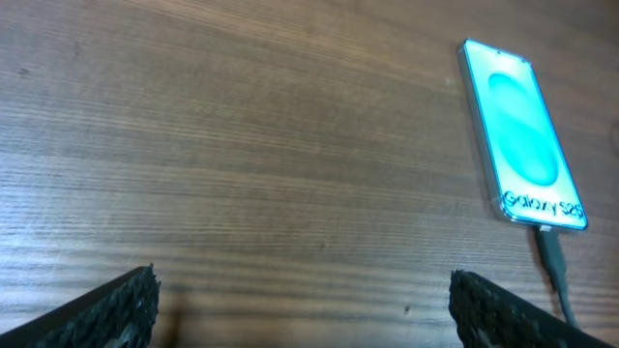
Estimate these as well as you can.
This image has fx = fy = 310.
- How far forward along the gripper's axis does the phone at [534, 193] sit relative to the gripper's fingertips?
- The fingertips would draw even with the phone at [534, 193] after a forward move of 0.099 meters.
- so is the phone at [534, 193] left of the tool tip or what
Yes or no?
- No
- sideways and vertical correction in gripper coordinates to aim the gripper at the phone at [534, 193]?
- The alignment correction needed for the phone at [534, 193] in the gripper's frame is 0.141 meters right and 0.024 meters down.
